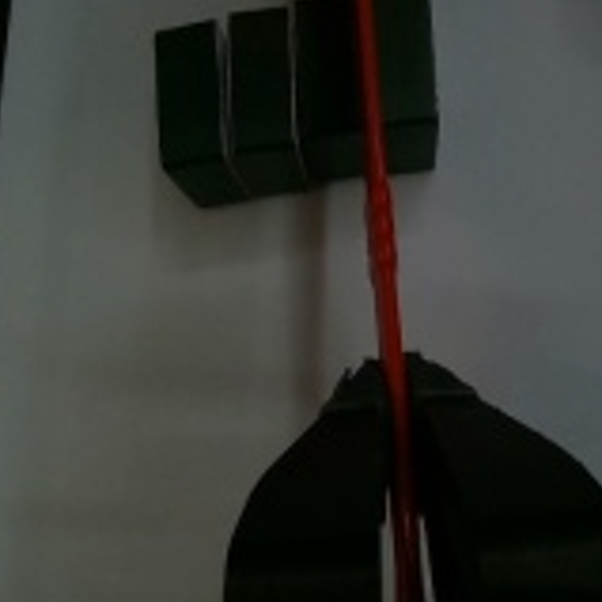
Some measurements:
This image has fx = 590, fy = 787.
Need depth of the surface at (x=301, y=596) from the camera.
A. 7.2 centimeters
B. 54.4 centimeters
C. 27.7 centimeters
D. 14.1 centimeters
A. 7.2 centimeters

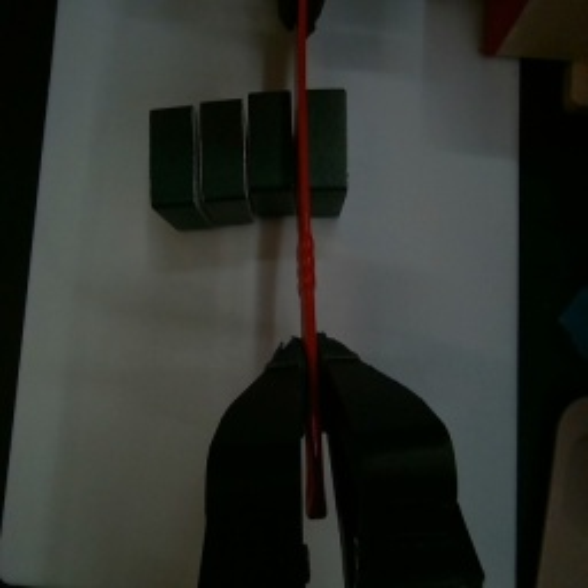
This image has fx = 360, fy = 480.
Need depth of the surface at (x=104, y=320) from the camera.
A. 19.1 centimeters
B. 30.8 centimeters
A. 19.1 centimeters

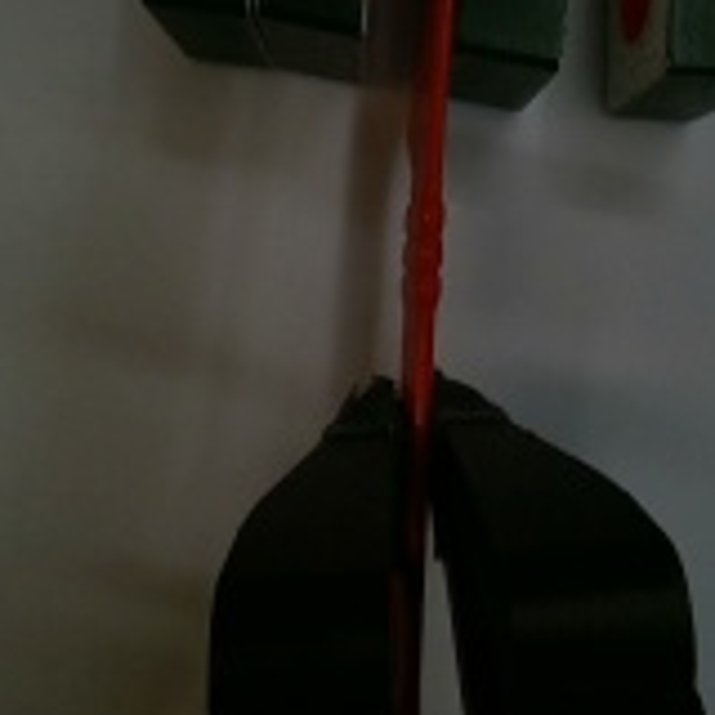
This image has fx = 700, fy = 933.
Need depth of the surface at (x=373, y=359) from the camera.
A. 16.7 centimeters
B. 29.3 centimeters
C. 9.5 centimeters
A. 16.7 centimeters

